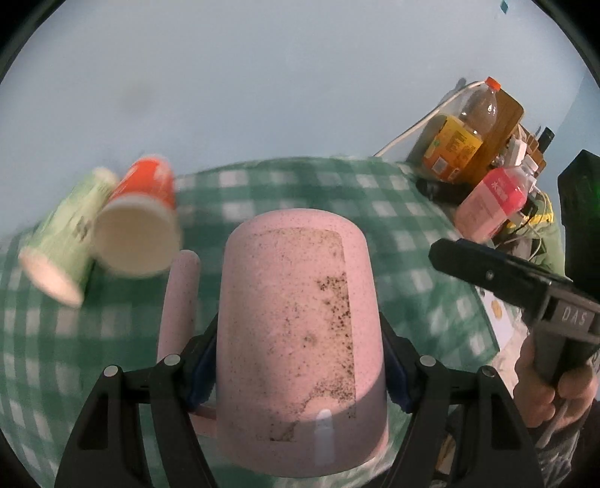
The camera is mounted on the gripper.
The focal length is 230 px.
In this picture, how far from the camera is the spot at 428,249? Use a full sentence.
The estimated depth of the spot at 428,249 from the camera is 29.8 cm.

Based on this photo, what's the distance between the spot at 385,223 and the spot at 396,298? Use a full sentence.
The vector from the spot at 385,223 to the spot at 396,298 has a length of 11.1 cm.

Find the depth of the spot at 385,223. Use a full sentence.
The picture puts the spot at 385,223 at a depth of 30.4 cm.

